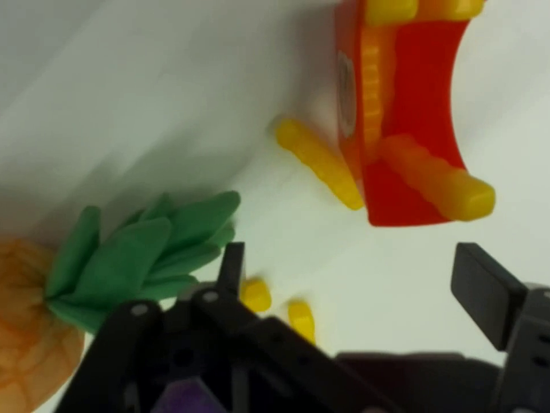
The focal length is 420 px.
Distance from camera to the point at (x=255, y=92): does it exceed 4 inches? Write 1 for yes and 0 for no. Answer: 1
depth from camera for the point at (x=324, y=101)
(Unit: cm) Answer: Its depth is about 18.4 centimetres.
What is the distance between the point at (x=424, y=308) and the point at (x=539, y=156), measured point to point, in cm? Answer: The distance is about 9.7 centimetres.
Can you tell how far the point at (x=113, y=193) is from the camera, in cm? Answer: Somewhere near 19.3 centimetres.
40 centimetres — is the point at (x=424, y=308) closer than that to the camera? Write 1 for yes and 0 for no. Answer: 1
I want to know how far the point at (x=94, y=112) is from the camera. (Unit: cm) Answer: 17.8 centimetres, roughly.
